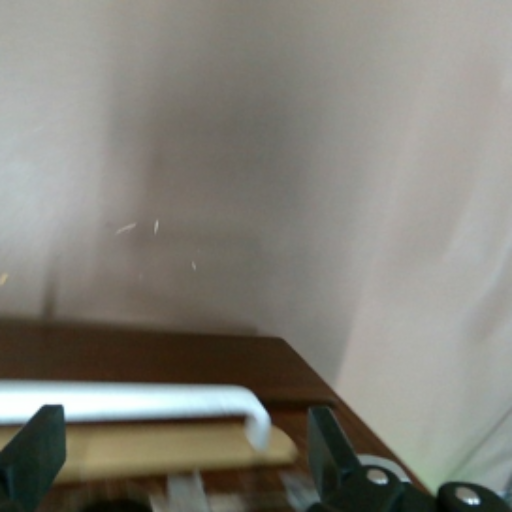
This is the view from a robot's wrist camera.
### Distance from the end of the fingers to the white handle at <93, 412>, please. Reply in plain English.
Around 2.7 in, I'd say.

